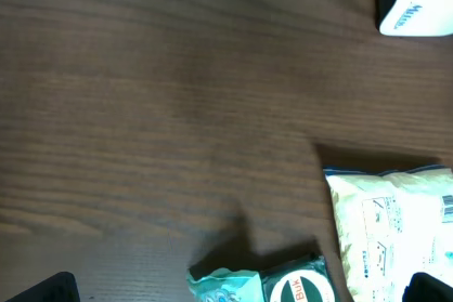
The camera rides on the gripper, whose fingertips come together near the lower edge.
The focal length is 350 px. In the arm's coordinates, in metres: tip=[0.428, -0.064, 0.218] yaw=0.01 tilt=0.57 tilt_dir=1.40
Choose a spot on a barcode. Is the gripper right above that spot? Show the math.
Barcode: pixel (449, 200)
Where the gripper would land: (208, 233)
Offset right in the image ≈ 0.200 m
Offset up in the image ≈ 0.030 m
Image right, in the arm's axes = (cos(yaw), sin(yaw)) = (cos(0.01), sin(0.01)) = (1.000, 0.010)
Image up, in the arm's axes = (-sin(yaw), cos(yaw)) = (-0.010, 1.000)
Move = offset right × image right + offset up × image up = 0.200 × (1.000, 0.010) + 0.030 × (-0.010, 1.000) = (0.200, 0.032) m
Target = tip + move = (0.428, -0.064) + (0.200, 0.032) = (0.628, -0.032) m
Distance to move = √(0.200² + 0.032²) = 0.203 m
Lined up (within 0.02 m)? 0.203 ≥ 0.02, so no
